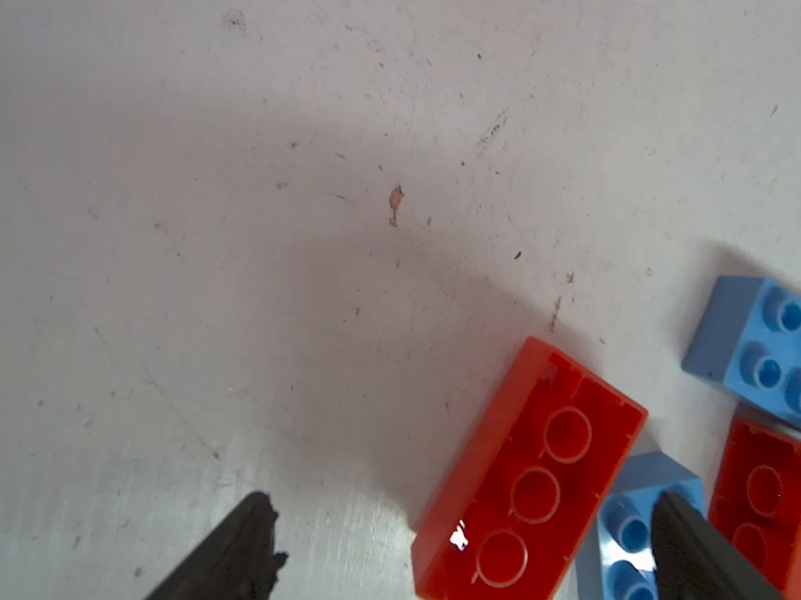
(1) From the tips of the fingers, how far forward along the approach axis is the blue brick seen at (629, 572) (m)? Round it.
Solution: Around 0.02 m forward.
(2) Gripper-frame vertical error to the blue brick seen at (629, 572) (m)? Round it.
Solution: Roughly 0.05 m down.
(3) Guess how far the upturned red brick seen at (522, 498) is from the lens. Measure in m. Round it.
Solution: Around 0.13 m.
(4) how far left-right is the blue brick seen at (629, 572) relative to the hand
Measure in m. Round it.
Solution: Probably 0.05 m right.
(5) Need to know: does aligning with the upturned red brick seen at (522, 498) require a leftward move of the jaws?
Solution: no
